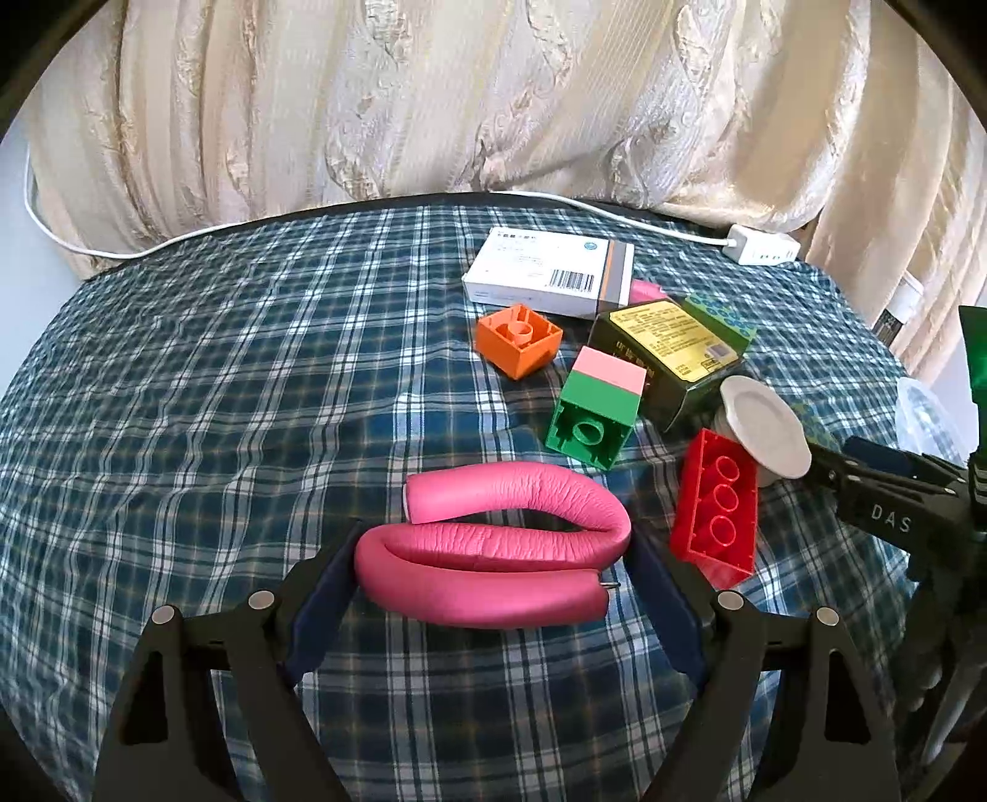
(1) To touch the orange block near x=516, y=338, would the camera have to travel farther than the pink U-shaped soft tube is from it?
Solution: yes
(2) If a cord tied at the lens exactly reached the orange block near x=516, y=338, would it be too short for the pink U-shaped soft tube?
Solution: no
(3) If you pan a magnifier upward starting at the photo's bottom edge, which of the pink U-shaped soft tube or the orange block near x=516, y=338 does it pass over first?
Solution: the pink U-shaped soft tube
